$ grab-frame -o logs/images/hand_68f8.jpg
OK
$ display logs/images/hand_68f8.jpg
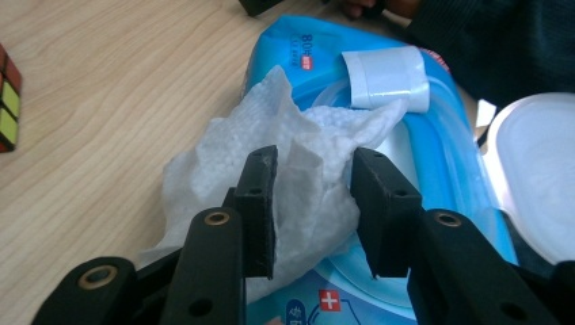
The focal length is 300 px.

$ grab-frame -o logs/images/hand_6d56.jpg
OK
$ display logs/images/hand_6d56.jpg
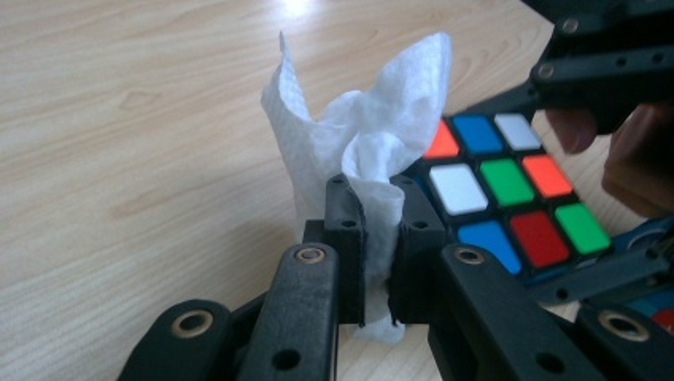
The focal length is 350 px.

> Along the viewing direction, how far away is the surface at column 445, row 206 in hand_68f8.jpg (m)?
That's 0.132 meters.
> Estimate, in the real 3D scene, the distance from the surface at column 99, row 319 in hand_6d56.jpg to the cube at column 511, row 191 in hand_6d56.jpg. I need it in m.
Estimated: 0.145 meters.
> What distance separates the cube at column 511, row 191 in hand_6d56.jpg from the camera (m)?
It's roughly 0.102 meters from the lens.
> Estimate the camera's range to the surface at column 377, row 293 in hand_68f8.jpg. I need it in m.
It's about 0.104 meters away.
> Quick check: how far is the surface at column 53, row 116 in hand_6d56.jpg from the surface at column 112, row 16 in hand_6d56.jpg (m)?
It comes to 0.087 meters.
